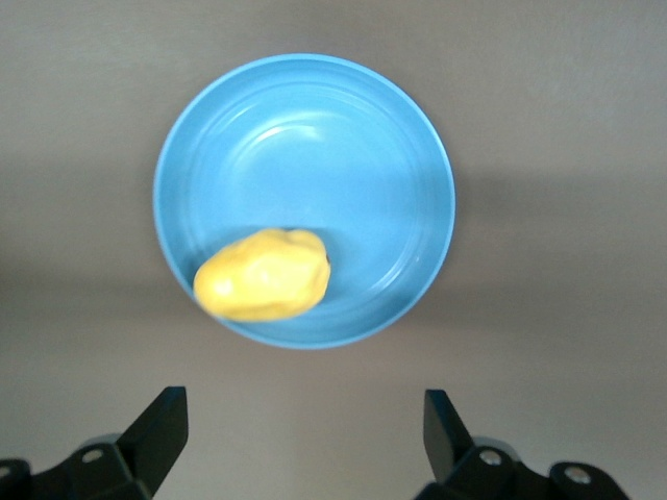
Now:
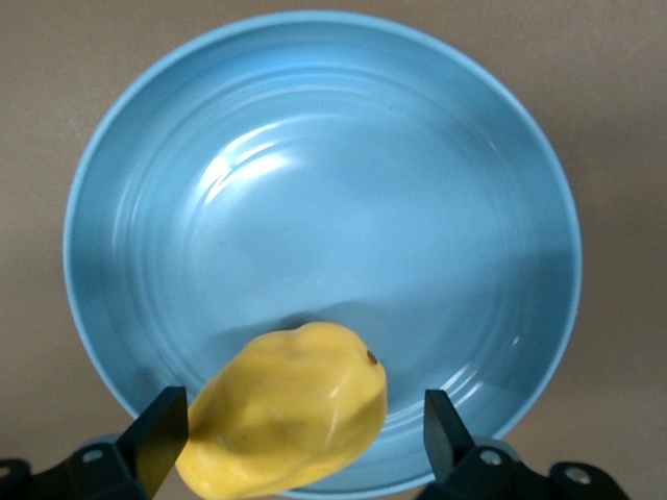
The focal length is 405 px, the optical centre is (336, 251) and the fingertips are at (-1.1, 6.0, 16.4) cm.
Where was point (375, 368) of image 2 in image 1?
[328, 264]
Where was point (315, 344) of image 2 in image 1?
[300, 239]
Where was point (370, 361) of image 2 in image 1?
[326, 260]
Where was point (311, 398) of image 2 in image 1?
[290, 266]
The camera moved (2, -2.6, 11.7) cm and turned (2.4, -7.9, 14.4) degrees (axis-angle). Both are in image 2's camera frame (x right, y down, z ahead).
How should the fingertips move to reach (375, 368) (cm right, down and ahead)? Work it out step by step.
Match in image 1: (328, 264)
Lens distortion: small
With the camera's turn undone = (328, 264) rotated by (-2.4, 7.9, -14.4) degrees = (389, 276)
Parallax in y = 276 - 368 = -92 px
Pixels from centre = 276 - 251 = 25 px
Depth = (focal length * move down - pixels from centre * move ahead) / parallax = (405 * (-2.6) - 25 * 11.7) / (-92) = (-1053 - 292.5) / (-92) = -1345.5 / (-92) = 14.6 cm
Right of the camera = (x - centre x) * depth / focal length = (375 - 336) * 14.6 / 405 = 1.4 cm
Down from the camera = (y - centre y) * depth / focal length = (368 - 251) * 14.6 / 405 = 4.2 cm
Offset = (right, down, depth) - fingertips = (1.4, 4.2, 14.6) - (-1.1, 6.0, 16.4) = (2.5, -1.8, -1.8) cm
Between the fingers? no
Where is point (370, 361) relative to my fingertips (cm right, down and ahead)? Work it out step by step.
Match in image 1: (326, 260)
Lens distortion: small
With the camera's turn undone = (326, 260) rotated by (-2.4, 7.9, -14.4) degrees = (386, 272)
Parallax in y = 272 - 361 = -89 px
Pixels from centre = 272 - 251 = 21 px
Depth = (focal length * move down - pixels from centre * move ahead) / parallax = (405 * (-2.6) - 21 * 11.7) / (-89) = (-1053 - 245.7) / (-89) = -1298.7 / (-89) = 14.6 cm
Right of the camera = (x - centre x) * depth / focal length = (370 - 336) * 14.6 / 405 = 1.2 cm
Down from the camera = (y - centre y) * depth / focal length = (361 - 251) * 14.6 / 405 = 4.0 cm
Offset = (right, down, depth) - fingertips = (1.2, 4.0, 14.6) - (-1.1, 6.0, 16.4) = (2.3, -2.0, -1.8) cm
Between the fingers? no
